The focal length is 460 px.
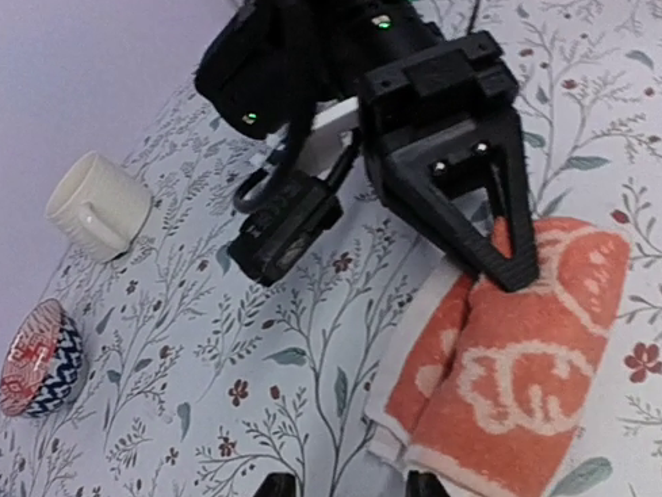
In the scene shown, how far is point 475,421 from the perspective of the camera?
15.2 centimetres

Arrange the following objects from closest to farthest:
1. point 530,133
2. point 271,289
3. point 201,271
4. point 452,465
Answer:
point 452,465 → point 530,133 → point 271,289 → point 201,271

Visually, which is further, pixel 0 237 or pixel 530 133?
pixel 0 237

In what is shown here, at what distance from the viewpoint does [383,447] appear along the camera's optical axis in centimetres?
20.4

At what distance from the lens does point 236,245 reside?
20.0 centimetres

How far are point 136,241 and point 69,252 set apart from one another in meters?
0.181

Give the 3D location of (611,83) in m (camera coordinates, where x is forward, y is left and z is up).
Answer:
(0.256, -0.186, 0.112)

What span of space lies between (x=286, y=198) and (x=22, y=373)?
0.369m

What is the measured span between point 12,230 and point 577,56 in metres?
0.644

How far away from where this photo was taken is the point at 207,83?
0.256 metres

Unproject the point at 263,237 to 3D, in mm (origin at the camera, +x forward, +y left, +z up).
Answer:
(197, 29, 5)

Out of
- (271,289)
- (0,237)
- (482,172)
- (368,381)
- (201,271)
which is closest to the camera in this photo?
(482,172)

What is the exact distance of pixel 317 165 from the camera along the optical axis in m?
0.219

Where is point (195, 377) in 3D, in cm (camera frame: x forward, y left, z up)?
(30.4, 9.5, -8.9)

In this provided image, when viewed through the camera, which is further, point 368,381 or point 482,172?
point 368,381

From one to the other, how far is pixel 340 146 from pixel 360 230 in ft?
0.295

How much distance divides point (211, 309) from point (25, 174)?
38.9 cm

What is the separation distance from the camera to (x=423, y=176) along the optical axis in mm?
190

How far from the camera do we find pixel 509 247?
0.193 m

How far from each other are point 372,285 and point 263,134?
0.371 ft

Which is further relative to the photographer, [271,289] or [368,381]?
[271,289]

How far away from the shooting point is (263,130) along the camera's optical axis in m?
0.272

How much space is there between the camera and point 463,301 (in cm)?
20.6
